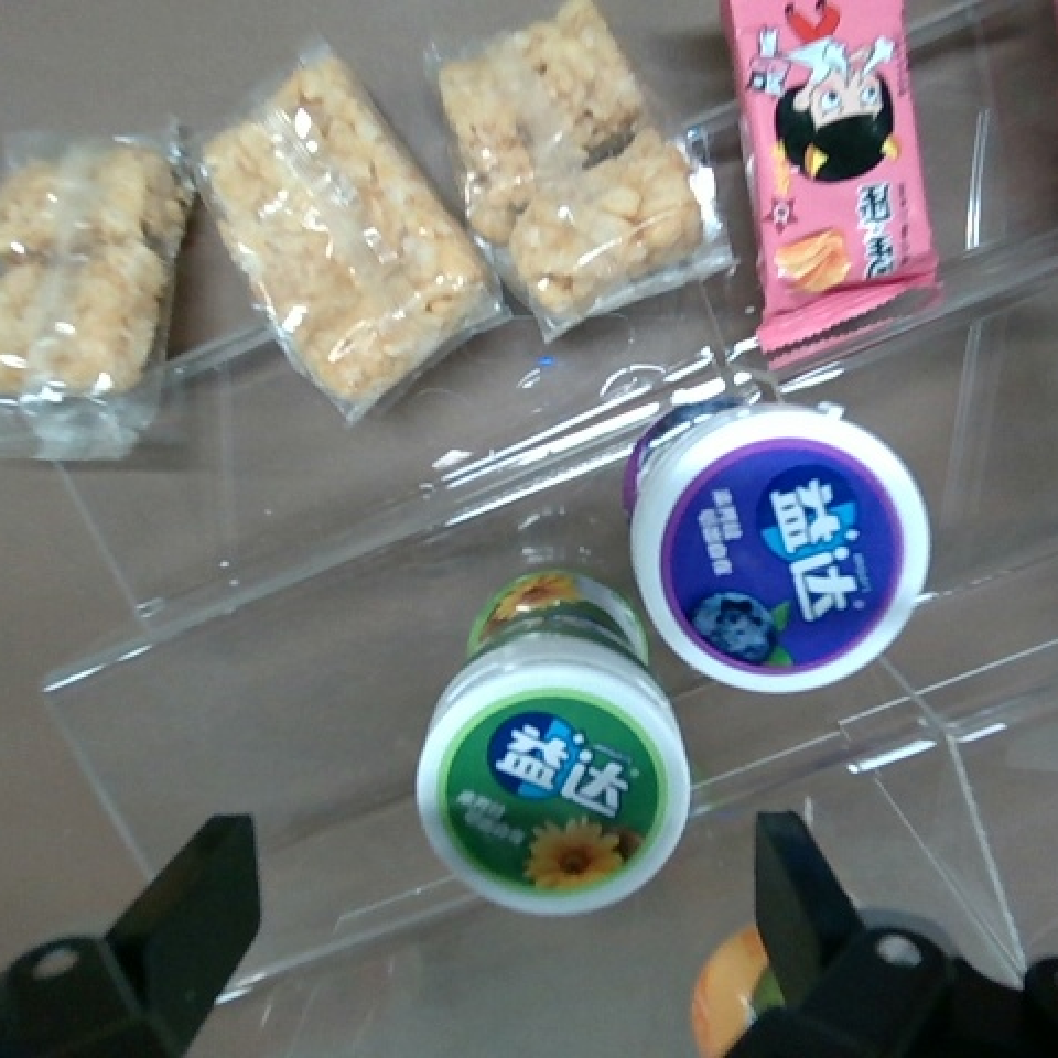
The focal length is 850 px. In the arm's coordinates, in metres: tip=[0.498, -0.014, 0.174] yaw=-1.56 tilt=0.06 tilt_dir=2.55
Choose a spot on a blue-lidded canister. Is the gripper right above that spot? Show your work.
Blue-lidded canister: pixel (779, 545)
Where the gripper would land: (520, 789)
Gap right in the image ≈ 0.050 m
Gap up in the image ≈ 0.048 m
Image right, in the arm's axes = (cos(yaw), sin(yaw)) = (cos(-1.56), sin(-1.56)) = (0.011, -1.000)
Image up, in the arm's axes = (-sin(yaw), cos(yaw)) = (1.000, 0.011)
Move = gap right × image right + gap up × image up = 0.050 × (0.011, -1.000) + 0.048 × (1.000, 0.011) = (0.049, -0.049) m
New position = tip + move = (0.498, -0.014) + (0.049, -0.049) = (0.547, -0.063) m
Distance to move = √(0.049² + (-0.049)²) = 0.069 m
Lined up (within 0.02 m)? 0.069 ≥ 0.02, so no
